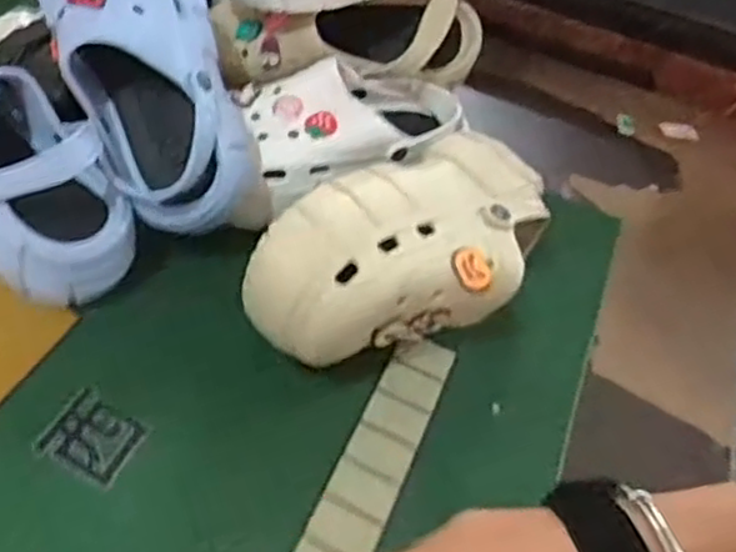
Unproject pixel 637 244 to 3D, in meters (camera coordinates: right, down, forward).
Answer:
(0.237, -0.034, 0.809)

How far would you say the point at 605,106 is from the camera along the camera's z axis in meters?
1.004

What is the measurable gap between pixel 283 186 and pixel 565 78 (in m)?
0.491

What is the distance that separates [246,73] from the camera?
0.721 metres

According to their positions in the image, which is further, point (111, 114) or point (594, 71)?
point (594, 71)

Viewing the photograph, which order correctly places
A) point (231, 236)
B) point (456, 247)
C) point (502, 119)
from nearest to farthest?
point (456, 247) < point (231, 236) < point (502, 119)

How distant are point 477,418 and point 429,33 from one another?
1.066ft

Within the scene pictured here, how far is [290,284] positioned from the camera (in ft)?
1.665

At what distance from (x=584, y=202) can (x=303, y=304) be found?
0.406m

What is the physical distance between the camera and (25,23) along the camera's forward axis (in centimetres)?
66.0

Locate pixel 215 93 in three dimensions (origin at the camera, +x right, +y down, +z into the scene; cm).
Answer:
(-11.0, -13.2, 56.7)

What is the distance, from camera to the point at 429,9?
710 mm

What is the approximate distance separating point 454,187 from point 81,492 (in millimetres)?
323

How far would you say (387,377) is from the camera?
617mm

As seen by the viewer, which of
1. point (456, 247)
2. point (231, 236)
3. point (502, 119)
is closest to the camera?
point (456, 247)

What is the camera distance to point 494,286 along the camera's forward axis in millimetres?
561

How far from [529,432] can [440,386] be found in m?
0.064

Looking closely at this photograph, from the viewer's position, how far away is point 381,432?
1.856 feet

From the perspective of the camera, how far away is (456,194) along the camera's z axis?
23.37 inches

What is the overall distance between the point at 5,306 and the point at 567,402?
41.1 centimetres

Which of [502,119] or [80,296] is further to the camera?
[502,119]

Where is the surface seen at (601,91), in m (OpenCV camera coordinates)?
(0.263, -0.218, 1.002)

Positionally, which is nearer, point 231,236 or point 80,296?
point 80,296
